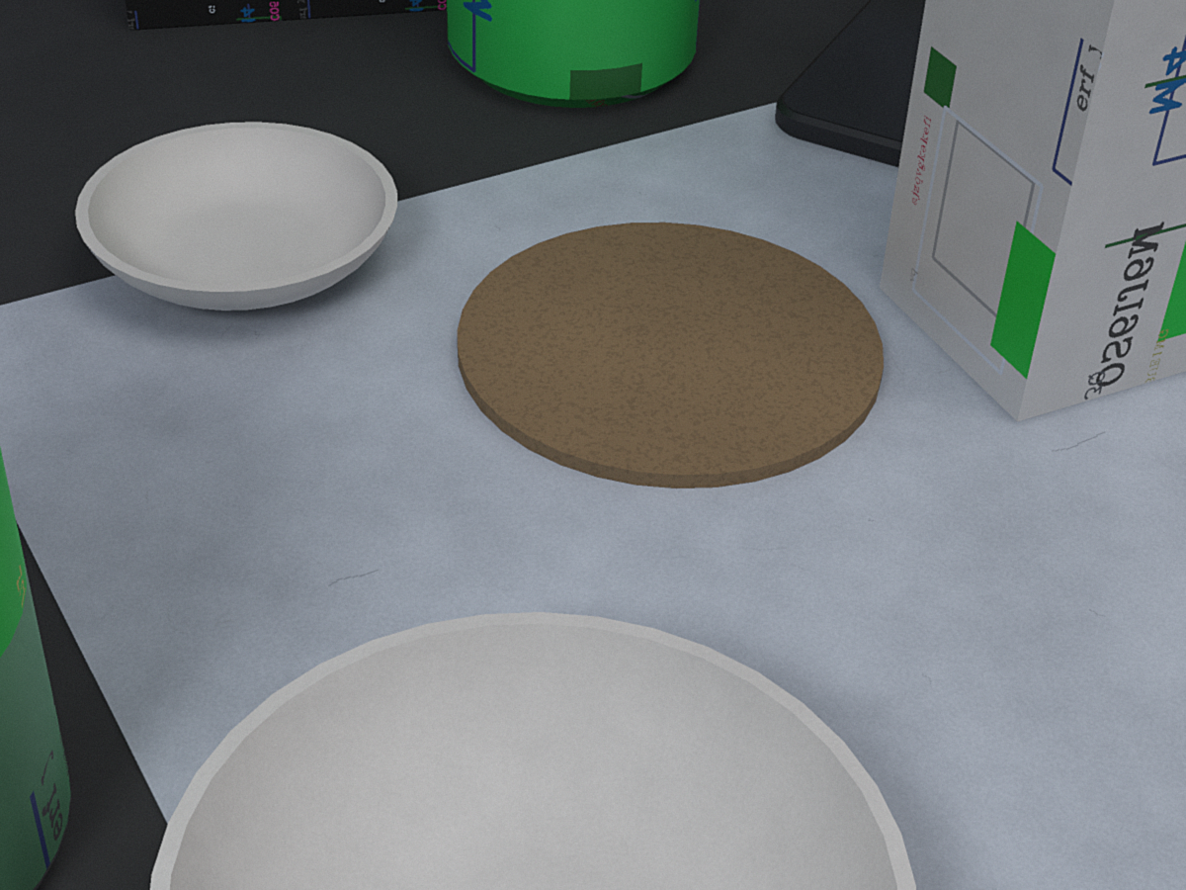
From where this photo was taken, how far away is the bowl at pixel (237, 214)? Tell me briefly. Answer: It's about 493 mm away.
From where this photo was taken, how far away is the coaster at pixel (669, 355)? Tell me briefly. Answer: It's about 451 mm away.
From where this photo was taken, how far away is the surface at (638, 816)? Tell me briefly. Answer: It's about 338 mm away.
